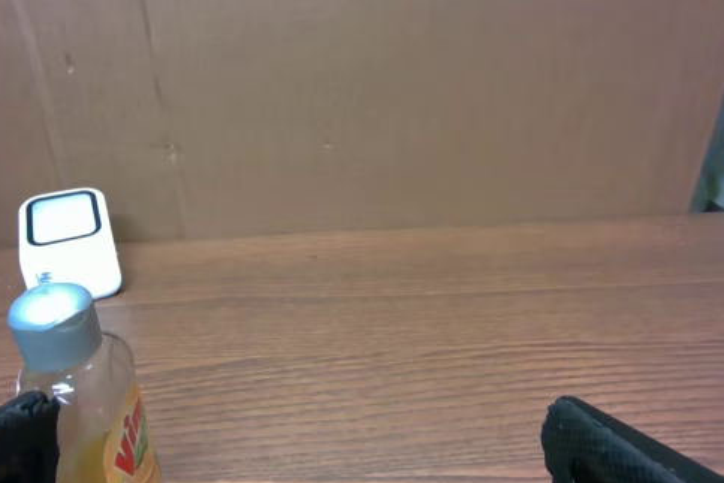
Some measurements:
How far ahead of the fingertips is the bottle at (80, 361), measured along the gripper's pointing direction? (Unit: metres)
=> 0.08
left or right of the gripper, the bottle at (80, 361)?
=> left
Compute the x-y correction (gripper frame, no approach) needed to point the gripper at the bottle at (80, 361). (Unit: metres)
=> left: 0.09, down: 0.05
